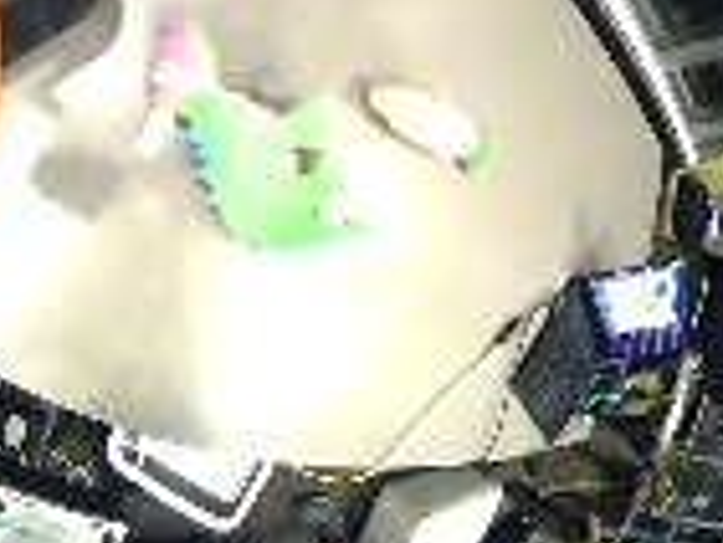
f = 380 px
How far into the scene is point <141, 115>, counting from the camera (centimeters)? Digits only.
29.5
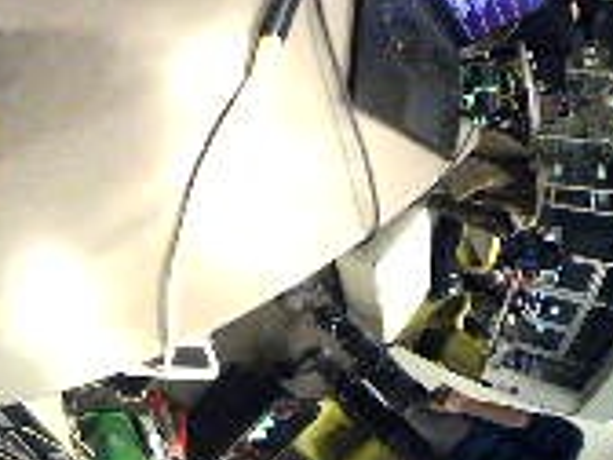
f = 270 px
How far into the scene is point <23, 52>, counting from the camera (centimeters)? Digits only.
7.5
